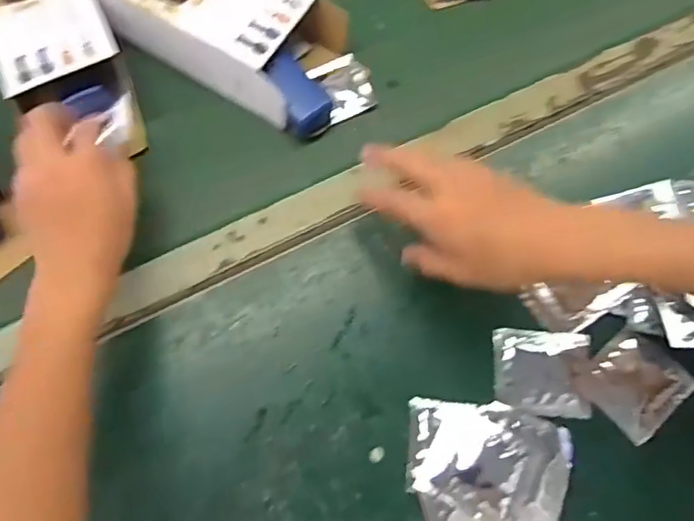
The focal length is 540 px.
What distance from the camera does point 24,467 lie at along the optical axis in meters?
0.286

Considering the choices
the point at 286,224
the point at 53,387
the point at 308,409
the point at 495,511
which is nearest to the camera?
the point at 53,387

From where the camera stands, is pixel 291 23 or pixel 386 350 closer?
pixel 386 350

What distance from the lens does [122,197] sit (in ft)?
1.320

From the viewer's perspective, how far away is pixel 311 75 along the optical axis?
0.493 meters

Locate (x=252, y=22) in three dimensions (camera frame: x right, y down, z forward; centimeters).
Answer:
(-8.3, -21.1, 47.2)

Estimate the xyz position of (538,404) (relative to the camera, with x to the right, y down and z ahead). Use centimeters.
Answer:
(14.3, 10.8, 40.4)

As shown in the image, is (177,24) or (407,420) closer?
(407,420)

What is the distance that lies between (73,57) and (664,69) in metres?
0.537

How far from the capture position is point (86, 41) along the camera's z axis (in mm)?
463

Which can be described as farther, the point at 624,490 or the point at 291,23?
the point at 291,23

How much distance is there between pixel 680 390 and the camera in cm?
40.7

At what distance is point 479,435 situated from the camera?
388 millimetres

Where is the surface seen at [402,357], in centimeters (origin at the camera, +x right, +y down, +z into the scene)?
(4.2, 7.4, 41.4)

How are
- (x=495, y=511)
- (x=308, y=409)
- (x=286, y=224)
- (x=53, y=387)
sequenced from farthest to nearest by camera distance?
(x=286, y=224)
(x=308, y=409)
(x=495, y=511)
(x=53, y=387)

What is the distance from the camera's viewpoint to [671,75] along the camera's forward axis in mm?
503

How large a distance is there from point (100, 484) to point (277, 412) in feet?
0.443

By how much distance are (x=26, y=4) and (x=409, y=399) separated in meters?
0.486

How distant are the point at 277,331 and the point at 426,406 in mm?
129

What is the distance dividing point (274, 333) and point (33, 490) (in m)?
0.193

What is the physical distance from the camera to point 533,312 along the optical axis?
0.432m

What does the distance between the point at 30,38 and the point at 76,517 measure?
406mm

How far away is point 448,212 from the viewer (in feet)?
1.186
